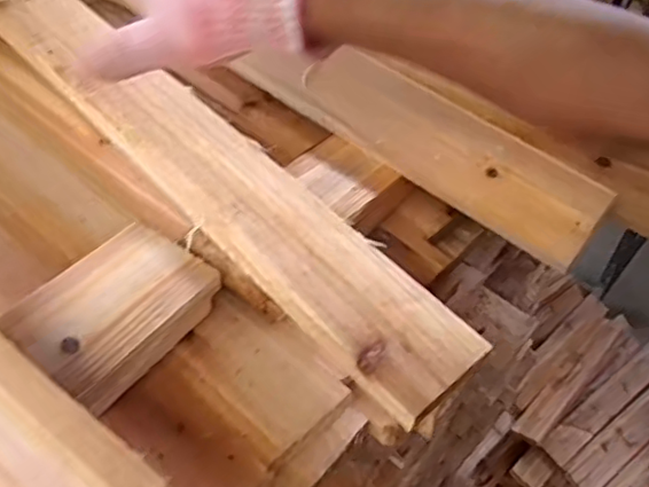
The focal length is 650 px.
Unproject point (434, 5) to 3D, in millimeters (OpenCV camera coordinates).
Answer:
(54, -118, 310)

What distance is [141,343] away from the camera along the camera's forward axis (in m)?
0.340

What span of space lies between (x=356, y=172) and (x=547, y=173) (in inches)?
5.41

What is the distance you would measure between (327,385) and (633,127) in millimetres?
211

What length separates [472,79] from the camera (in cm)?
32.8

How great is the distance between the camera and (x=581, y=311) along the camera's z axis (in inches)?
66.59

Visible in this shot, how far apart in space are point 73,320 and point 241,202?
0.357 feet

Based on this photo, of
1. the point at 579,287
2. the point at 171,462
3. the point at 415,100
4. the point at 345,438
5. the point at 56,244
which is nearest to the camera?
the point at 171,462

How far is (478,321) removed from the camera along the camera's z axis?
57.9 cm

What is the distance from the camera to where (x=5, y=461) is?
10.09 inches

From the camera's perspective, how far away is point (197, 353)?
0.371 m

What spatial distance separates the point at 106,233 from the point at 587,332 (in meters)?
1.342

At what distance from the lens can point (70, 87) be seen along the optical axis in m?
0.436

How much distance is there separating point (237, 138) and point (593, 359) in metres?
1.253

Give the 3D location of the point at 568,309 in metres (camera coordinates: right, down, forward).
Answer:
(0.608, 0.166, 1.585)

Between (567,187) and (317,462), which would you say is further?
(567,187)

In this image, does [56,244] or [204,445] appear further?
[56,244]

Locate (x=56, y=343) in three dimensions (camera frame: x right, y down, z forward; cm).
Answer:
(-12.5, 4.6, 32.5)

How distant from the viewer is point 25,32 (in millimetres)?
472

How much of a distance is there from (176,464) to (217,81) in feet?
1.041

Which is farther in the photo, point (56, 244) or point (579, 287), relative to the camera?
point (579, 287)

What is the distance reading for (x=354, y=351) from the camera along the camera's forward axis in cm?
32.9

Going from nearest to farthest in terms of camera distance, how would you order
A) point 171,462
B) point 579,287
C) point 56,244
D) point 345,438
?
point 171,462, point 345,438, point 56,244, point 579,287
